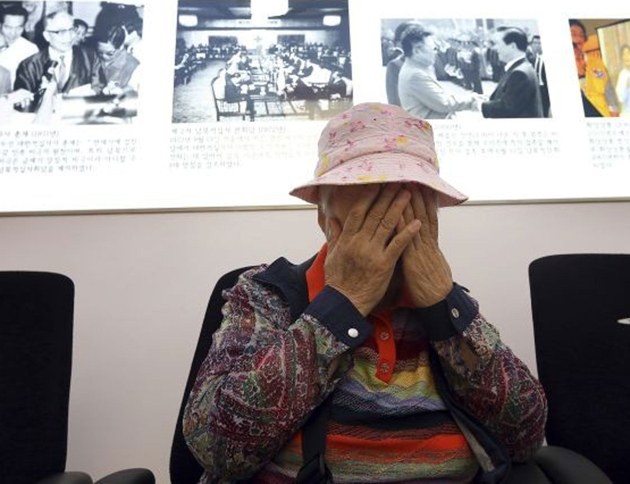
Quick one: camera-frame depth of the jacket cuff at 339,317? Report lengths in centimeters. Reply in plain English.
Roughly 105.3 cm.
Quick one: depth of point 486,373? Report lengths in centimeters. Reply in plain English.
Roughly 108.1 cm.
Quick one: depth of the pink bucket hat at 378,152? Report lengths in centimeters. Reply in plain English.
Roughly 110.7 cm.
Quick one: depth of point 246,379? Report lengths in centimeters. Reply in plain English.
Roughly 102.2 cm.
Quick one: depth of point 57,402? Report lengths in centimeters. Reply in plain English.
Roughly 121.6 cm.
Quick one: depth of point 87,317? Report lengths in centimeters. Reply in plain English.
Roughly 161.6 cm.
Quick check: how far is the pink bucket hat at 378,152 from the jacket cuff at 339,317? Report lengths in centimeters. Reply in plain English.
26.7 cm or so.
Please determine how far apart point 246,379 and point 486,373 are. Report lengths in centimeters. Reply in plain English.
Somewhere around 36.9 cm.
